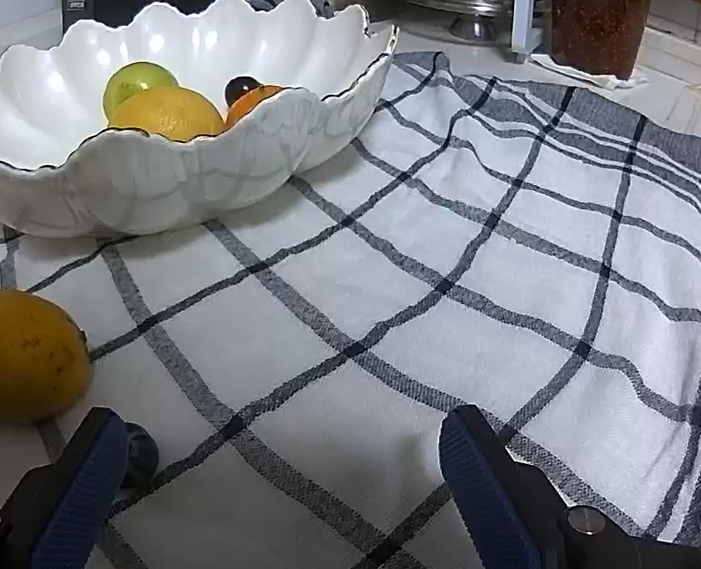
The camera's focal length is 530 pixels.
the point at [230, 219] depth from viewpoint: 25.2 cm
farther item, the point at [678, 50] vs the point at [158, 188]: the point at [678, 50]
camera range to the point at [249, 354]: 18.6 cm
